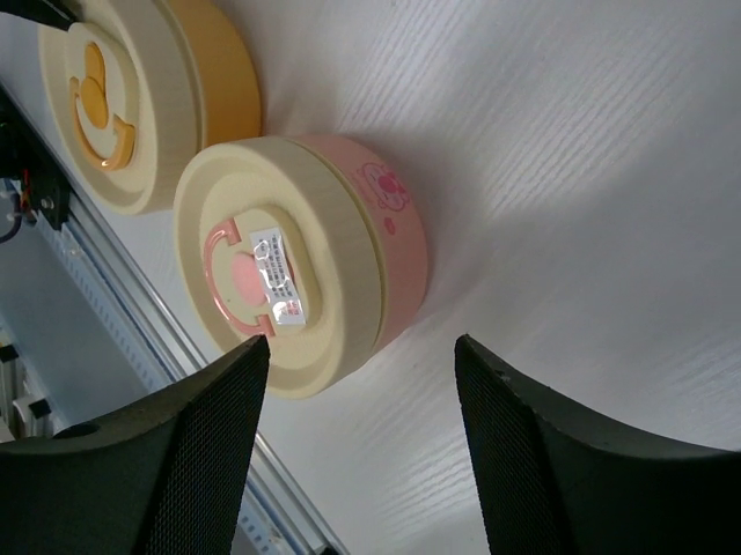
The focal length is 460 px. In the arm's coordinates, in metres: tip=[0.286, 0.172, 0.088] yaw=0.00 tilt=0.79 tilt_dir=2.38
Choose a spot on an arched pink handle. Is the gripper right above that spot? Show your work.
Arched pink handle: at (227, 230)
Going straight down, the gripper lands at: (458, 280)
Offset right in the picture ≈ -0.081 m
Offset up in the picture ≈ 0.022 m
Picture right, in the arm's axes = (cos(yaw), sin(yaw)) = (cos(0.00), sin(0.00)) = (1.000, 0.000)
Picture up, in the arm's axes = (-sin(yaw), cos(yaw)) = (0.000, 1.000)
Move = offset right * picture right + offset up * picture up = -0.081 * (1.000, 0.000) + 0.022 * (0.000, 1.000) = (-0.081, 0.022) m
Target = tip + move = (0.286, 0.172) + (-0.081, 0.022) = (0.205, 0.194) m
Length of the move = sqrt((-0.081)^2 + 0.022^2) = 0.084 m
Lined up (within 0.02 m)? 0.084 >= 0.02, so no
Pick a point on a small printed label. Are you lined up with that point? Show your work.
Small printed label: at (269, 248)
Going straight down, the gripper lands at: (458, 280)
Offset right in the picture ≈ -0.053 m
Offset up in the picture ≈ 0.020 m
Picture right, in the arm's axes = (cos(yaw), sin(yaw)) = (cos(0.00), sin(0.00)) = (1.000, 0.000)
Picture up, in the arm's axes = (-sin(yaw), cos(yaw)) = (0.000, 1.000)
Move = offset right * picture right + offset up * picture up = -0.053 * (1.000, 0.000) + 0.020 * (0.000, 1.000) = (-0.053, 0.020) m
Target = tip + move = (0.286, 0.172) + (-0.053, 0.020) = (0.233, 0.192) m
Length of the move = sqrt((-0.053)^2 + 0.020^2) = 0.057 m
Lined up (within 0.02 m)? 0.057 >= 0.02, so no
